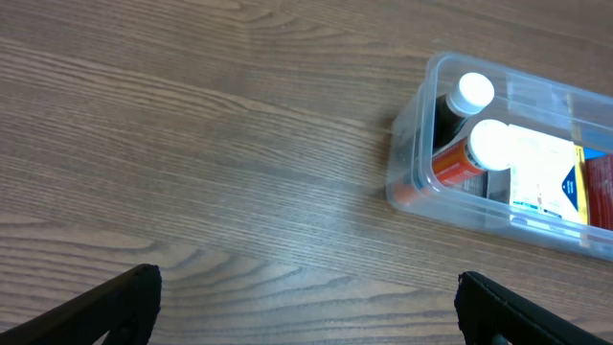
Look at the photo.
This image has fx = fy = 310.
(1) Say how far the tool tip is from the container near 539,104. A rough figure will do. Spell it out.
Solution: Thirty-two centimetres.
